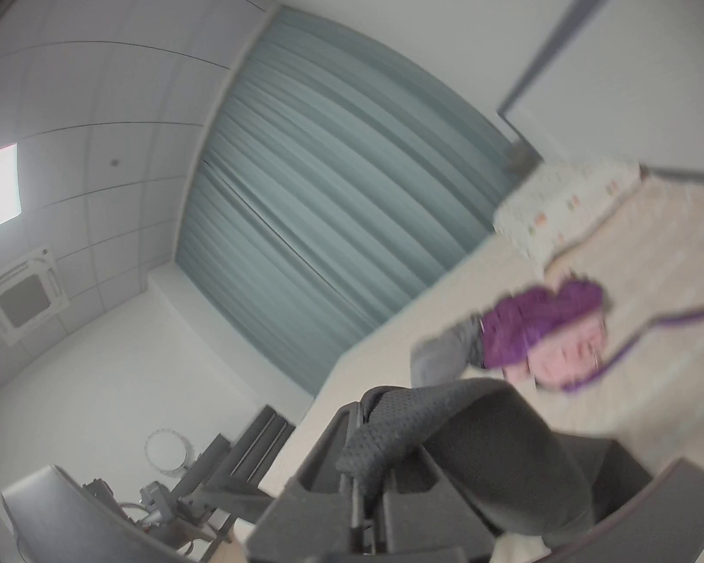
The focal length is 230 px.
closer one? point (302, 410) / point (502, 139) point (502, 139)
I'd like the distance from the camera to point (160, 383). ~2.10 metres
Hey, which is nearer the camera, point (338, 337) or point (492, 177)? point (492, 177)
Tell me how far into the scene point (186, 371) sits, measured from the camera. ~2.39 metres
Estimate the distance between the camera and point (225, 362). ~2.49 metres
